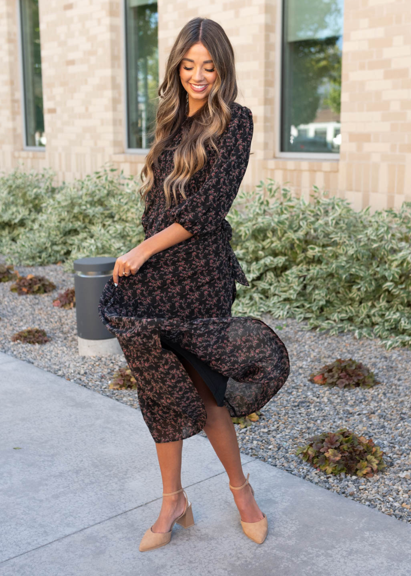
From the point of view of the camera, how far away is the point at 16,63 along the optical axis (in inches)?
452

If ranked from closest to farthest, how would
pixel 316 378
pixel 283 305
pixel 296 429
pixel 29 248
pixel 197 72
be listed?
1. pixel 197 72
2. pixel 296 429
3. pixel 316 378
4. pixel 283 305
5. pixel 29 248

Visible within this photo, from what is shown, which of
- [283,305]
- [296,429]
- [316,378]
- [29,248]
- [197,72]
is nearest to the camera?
[197,72]

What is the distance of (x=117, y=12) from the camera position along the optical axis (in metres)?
9.07

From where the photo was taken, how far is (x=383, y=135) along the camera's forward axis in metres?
5.93

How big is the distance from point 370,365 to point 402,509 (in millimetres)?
1879

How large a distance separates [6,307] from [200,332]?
4.64 m

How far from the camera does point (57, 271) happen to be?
805 cm

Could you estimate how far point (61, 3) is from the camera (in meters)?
9.68

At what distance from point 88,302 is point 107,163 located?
4843mm

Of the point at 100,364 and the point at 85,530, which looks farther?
the point at 100,364

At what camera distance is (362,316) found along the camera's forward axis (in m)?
5.28

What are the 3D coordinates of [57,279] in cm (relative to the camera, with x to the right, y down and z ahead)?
(-172, -9, 757)

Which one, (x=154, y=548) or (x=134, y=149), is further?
(x=134, y=149)

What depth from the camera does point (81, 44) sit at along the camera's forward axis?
953 cm

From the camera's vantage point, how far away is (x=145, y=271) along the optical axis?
7.70 ft

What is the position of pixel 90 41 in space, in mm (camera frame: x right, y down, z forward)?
(-1658, -3549, 9391)

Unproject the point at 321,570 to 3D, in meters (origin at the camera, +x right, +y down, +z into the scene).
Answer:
(0.41, 1.01, 2.33)

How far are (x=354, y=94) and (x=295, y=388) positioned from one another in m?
3.24

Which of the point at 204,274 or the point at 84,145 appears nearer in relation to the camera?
the point at 204,274

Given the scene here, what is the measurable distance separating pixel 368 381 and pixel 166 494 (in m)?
2.02

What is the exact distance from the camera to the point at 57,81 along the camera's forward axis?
1009 centimetres

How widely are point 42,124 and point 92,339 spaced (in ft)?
24.7
